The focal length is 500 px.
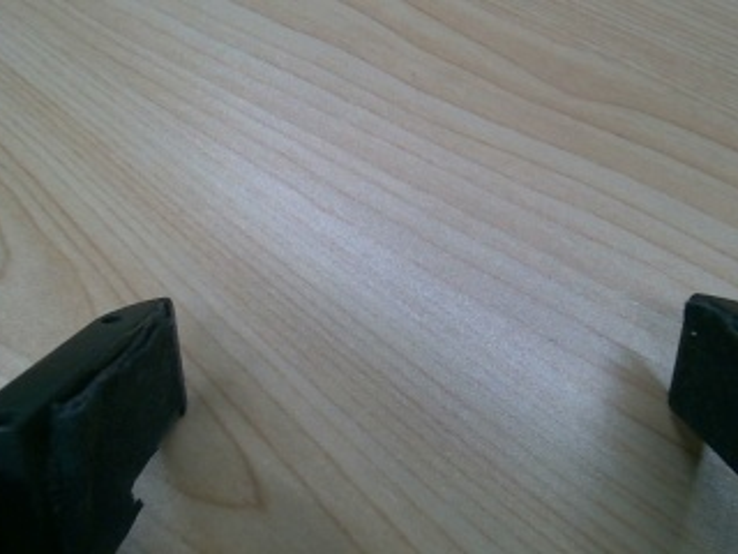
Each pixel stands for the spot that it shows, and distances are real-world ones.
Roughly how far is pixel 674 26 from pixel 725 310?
0.112m

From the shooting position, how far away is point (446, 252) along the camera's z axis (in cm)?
11.0

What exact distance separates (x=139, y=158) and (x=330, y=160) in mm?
47

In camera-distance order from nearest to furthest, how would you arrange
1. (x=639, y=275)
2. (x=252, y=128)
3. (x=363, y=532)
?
(x=363, y=532), (x=639, y=275), (x=252, y=128)

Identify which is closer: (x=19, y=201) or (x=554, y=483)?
(x=554, y=483)

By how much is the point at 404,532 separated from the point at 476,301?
4.6 centimetres

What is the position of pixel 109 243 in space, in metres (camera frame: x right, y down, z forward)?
(-0.058, -0.007, 0.112)

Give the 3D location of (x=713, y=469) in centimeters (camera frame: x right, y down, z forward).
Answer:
(6.2, 3.5, 8.8)

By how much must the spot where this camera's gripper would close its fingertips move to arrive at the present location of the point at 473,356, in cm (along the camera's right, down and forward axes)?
(1.0, 0.9, -1.3)

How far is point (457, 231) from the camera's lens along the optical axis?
0.112m

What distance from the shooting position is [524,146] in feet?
0.405

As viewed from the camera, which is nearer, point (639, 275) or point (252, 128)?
point (639, 275)

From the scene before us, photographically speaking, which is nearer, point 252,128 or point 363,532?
point 363,532

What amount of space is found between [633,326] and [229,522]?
0.086 meters

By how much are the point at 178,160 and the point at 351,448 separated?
0.263ft

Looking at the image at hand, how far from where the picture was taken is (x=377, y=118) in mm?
128

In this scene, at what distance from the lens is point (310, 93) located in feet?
0.435

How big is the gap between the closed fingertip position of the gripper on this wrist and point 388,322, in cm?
1.2

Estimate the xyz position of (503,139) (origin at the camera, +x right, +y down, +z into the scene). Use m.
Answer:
(0.034, -0.034, 0.124)

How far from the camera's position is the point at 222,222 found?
114 millimetres

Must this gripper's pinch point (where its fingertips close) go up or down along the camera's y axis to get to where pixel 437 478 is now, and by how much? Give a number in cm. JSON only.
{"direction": "down", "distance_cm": 2.9}

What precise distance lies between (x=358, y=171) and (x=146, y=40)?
78 mm

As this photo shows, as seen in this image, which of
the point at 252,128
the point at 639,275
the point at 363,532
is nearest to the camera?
the point at 363,532

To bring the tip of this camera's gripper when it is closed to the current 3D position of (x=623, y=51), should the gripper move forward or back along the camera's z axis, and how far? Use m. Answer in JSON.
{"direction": "forward", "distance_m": 0.026}

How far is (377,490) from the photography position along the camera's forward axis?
8.8cm

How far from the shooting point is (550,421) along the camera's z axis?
93 millimetres

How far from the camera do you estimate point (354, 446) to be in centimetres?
9.1
